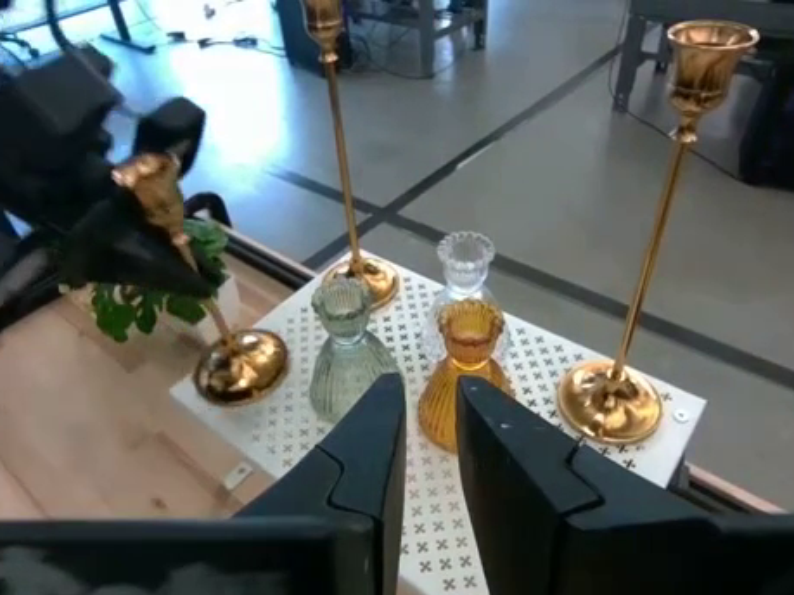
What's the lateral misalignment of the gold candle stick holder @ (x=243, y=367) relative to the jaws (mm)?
116 mm to the left
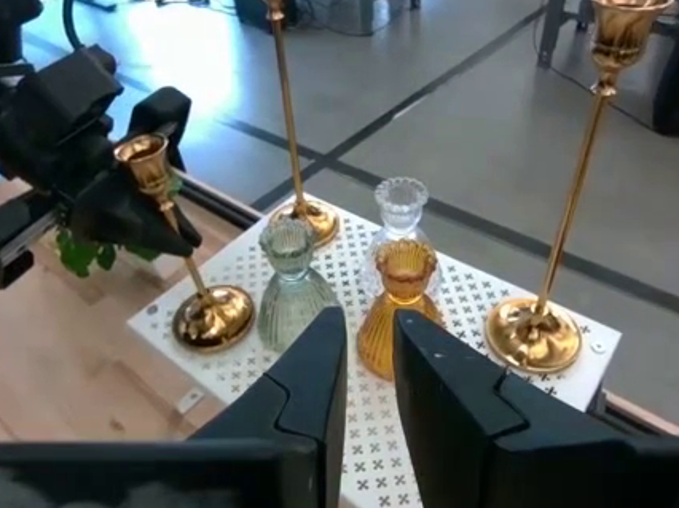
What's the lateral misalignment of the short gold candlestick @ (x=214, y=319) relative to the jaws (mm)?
102 mm to the left
